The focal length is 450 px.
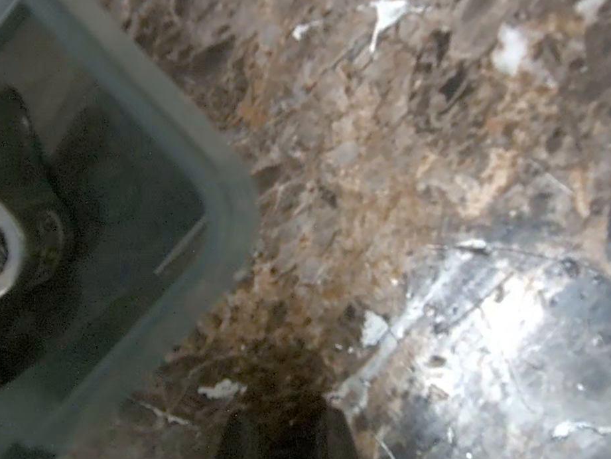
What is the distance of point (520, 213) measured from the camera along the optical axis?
9.7cm

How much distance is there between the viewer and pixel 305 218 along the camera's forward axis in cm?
9.7

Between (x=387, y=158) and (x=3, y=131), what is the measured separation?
72 mm

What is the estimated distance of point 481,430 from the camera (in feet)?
0.342

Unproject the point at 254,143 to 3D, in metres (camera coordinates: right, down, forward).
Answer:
(-0.011, -0.017, 0.094)

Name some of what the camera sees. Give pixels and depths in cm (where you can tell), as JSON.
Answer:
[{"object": "grey organizer box", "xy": [136, 116]}, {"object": "brown marble-patterned desk", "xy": [549, 131], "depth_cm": 9.4}]

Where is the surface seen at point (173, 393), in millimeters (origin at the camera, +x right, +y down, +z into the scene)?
(-30, 34, 103)

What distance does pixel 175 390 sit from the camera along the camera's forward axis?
0.103m

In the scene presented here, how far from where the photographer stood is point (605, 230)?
97 mm

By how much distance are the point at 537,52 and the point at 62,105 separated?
0.329 ft

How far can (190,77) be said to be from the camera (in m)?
0.092

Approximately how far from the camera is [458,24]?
0.297 feet

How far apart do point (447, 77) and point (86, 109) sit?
3.01 inches

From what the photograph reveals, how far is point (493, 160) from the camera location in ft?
0.311
